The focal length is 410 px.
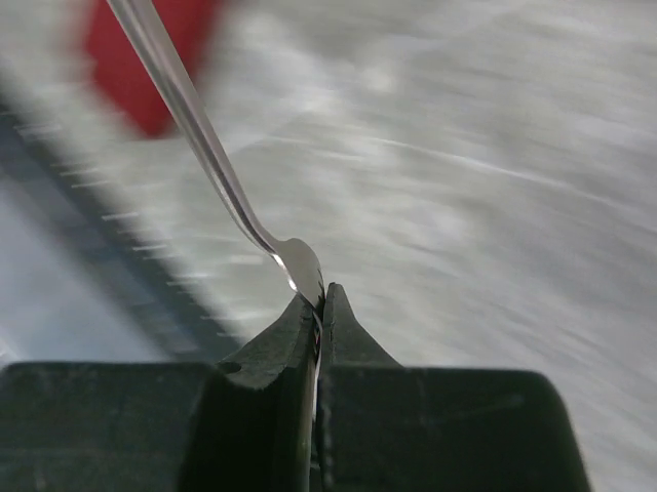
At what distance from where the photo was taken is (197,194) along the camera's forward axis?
0.304 m

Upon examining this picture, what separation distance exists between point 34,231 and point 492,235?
19.01 inches

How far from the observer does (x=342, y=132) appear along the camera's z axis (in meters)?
0.227

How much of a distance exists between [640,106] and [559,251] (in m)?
0.072

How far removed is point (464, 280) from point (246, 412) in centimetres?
20.3

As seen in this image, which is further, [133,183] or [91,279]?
[91,279]

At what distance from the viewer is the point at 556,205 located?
192mm

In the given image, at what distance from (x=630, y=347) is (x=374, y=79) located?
0.624ft

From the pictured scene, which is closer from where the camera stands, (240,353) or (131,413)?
(131,413)

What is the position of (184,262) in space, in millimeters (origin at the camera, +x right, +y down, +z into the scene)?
(-131, 17, 348)

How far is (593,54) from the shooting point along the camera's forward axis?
161 mm

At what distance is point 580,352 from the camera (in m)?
0.218

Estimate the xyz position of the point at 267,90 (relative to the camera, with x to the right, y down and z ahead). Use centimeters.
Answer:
(-4.1, -9.0, 23.7)

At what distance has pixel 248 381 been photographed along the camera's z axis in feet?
0.144

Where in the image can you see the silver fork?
(195, 123)

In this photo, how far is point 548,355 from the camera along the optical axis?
0.744 feet

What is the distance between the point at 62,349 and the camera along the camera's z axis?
22.58 inches

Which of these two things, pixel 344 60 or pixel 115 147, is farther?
pixel 115 147
